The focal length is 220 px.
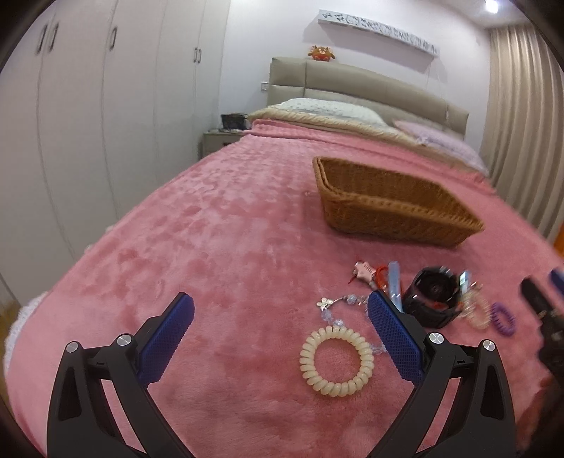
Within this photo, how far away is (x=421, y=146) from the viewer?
1.046m

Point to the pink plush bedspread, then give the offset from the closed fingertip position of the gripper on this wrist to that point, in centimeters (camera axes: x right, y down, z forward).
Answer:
(212, 247), offset (-7.6, -2.0, 9.8)

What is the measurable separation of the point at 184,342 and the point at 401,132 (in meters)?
1.463

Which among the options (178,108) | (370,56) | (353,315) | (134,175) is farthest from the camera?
(370,56)

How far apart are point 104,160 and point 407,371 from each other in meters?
1.171

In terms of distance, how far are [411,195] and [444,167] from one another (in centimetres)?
101.4

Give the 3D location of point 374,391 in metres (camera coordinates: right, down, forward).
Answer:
(0.065, 0.111, 0.112)

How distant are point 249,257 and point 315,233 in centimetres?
9.4

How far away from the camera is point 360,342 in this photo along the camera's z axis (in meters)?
0.142

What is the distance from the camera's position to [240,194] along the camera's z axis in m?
0.346

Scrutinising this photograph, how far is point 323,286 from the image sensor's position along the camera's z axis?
0.198 meters

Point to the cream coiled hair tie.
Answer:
(337,361)

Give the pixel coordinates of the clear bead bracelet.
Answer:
(333, 310)

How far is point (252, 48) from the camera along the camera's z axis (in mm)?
1433

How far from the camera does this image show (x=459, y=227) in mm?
229

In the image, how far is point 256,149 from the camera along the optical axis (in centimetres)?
65.0

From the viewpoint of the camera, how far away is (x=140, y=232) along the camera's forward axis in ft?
0.765

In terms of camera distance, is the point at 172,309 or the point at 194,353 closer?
the point at 172,309

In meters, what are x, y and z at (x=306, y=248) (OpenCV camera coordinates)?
(0.027, 0.017, 0.244)

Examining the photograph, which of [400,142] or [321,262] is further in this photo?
[400,142]
